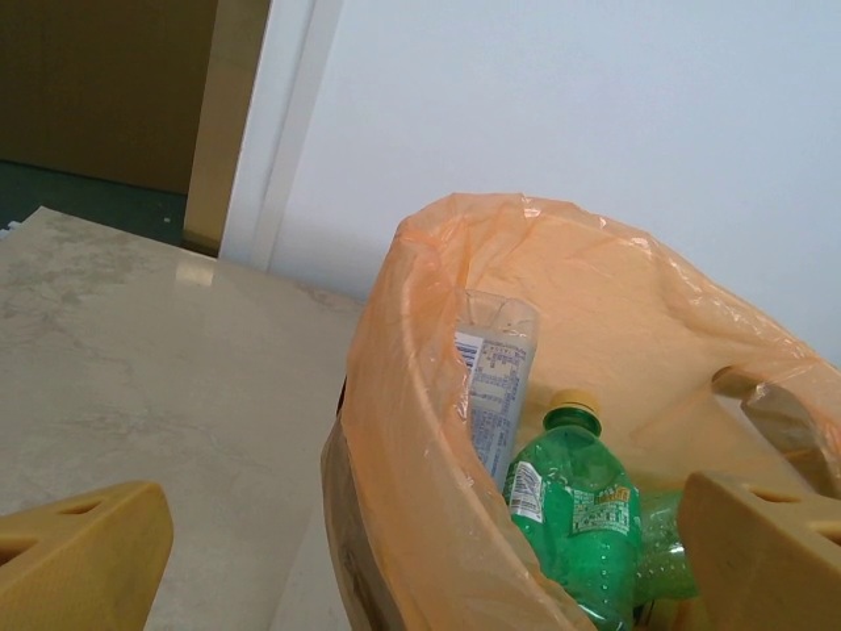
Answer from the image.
- What's the remaining forward stroke to the green bottle at pixel <664, 575> in millimeters? Return JSON.
- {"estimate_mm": 107}
- Lateral offset direction of the green bottle at pixel <664, 575> relative to the TCP: left or right? Return JSON.
- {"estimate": "right"}
- If the hand keeps moving straight where it points, how far until the fingertips are level with the orange bag at pixel <702, 384> in millimeters? Return JSON.
- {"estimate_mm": 187}
